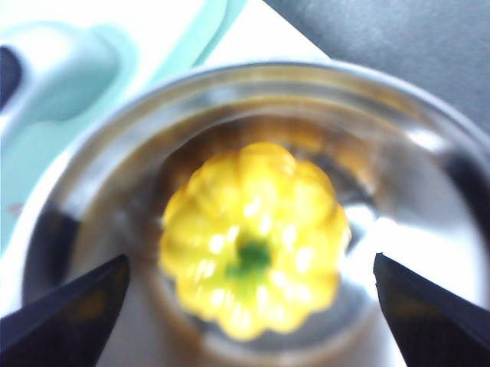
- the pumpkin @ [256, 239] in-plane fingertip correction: 0.1cm to the right, 0.6cm up
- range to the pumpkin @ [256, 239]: 12.8cm
